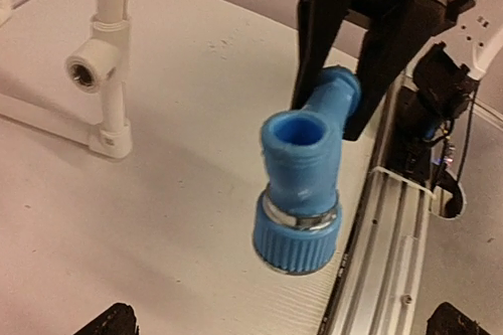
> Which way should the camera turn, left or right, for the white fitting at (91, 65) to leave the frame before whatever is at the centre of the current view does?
Right
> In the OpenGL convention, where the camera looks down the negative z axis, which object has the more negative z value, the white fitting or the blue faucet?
The white fitting
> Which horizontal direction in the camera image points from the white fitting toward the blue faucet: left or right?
Right
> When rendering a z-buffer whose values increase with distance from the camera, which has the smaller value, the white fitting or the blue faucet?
The blue faucet
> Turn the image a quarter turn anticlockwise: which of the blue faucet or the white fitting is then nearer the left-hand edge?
The white fitting
